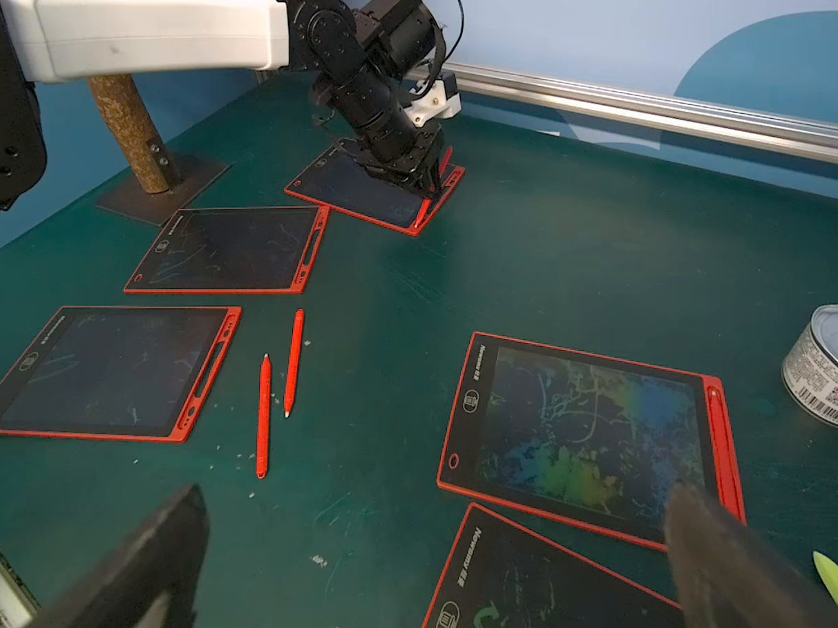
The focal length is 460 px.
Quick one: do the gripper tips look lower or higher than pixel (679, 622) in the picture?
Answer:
higher
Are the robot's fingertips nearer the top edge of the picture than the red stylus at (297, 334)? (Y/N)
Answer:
N
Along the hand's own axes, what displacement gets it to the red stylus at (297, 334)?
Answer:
14.0 cm left, then 20.6 cm down, then 34.2 cm forward
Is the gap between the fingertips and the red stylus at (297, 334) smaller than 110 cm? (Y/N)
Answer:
Y
